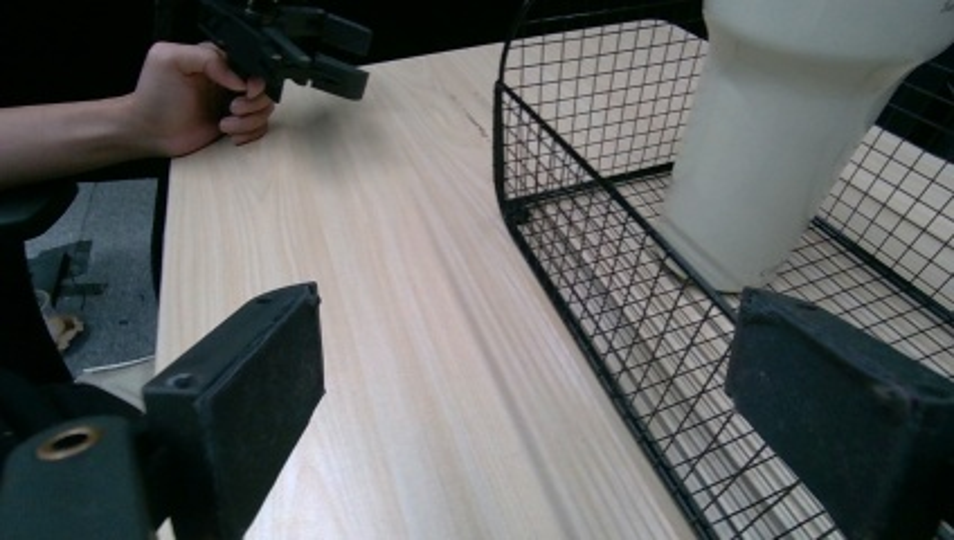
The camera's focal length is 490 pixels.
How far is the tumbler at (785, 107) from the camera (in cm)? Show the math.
Real span ≈ 8.2 cm
Edges: (708, 48), (849, 156)
Apparent span = √((849 − 708)² + (156 − 48)²) = 178 px
Distance from the camera = focal length × real span / apparent span = 490 × 8.2 / 178 = 22.6 cm
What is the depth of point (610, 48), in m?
0.587
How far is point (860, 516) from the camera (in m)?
0.065
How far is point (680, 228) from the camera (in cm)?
28.5
